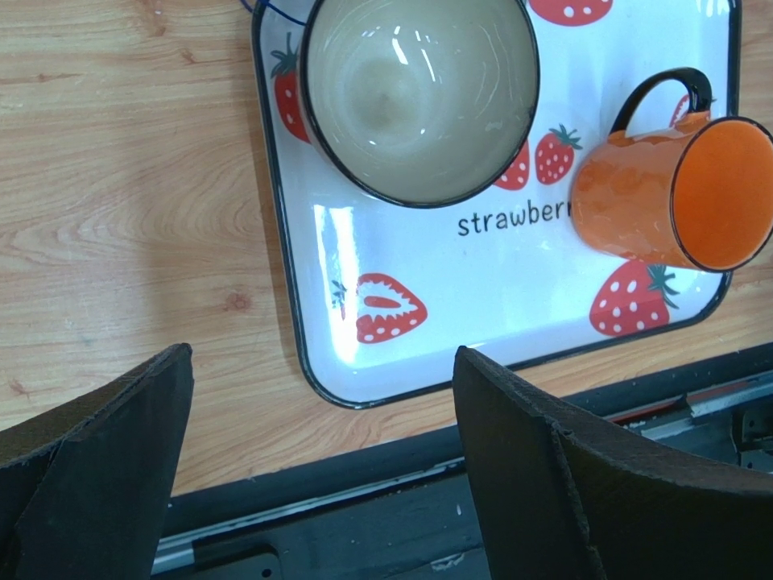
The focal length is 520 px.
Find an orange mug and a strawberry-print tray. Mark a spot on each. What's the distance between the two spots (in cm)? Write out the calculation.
Orange mug: at (667, 222), depth: about 29.6 cm
Strawberry-print tray: at (477, 275), depth: about 36.0 cm
Difference across the image: about 9.5 cm
Depth difference = 36.0 - 29.6 = 6.4 cm
Distance = sqrt(difference across the image^2 + depth difference^2) = sqrt(9.5^2 + 6.4^2) = 11.5 cm
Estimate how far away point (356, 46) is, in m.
0.293
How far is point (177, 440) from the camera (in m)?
0.133
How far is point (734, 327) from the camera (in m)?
0.443
